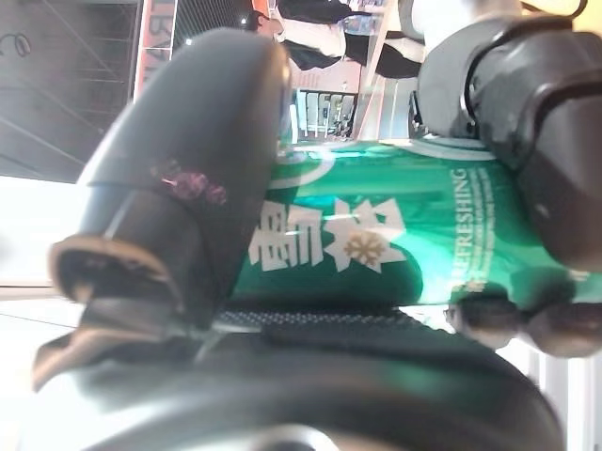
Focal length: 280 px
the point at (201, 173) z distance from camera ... 5 cm
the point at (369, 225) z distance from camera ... 7 cm
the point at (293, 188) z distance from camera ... 7 cm
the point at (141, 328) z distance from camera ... 5 cm
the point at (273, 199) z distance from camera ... 7 cm
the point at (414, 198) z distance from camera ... 7 cm
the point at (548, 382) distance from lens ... 25 cm
